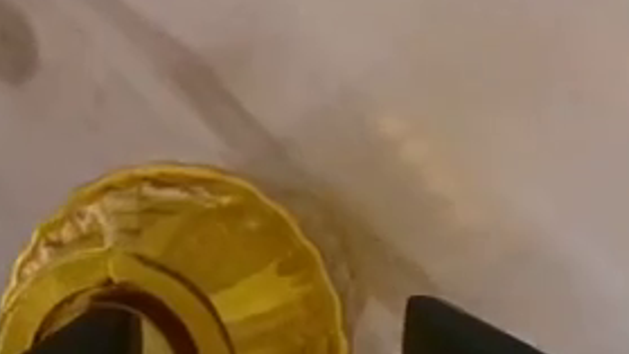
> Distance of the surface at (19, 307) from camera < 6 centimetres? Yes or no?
no
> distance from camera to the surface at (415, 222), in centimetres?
about 18.2 centimetres
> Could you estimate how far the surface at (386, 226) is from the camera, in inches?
about 7.2 inches
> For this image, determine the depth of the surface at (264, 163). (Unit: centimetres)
about 18.6 centimetres
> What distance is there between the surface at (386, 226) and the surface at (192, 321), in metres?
about 0.091 metres
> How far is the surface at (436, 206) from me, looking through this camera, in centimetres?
about 18.2 centimetres
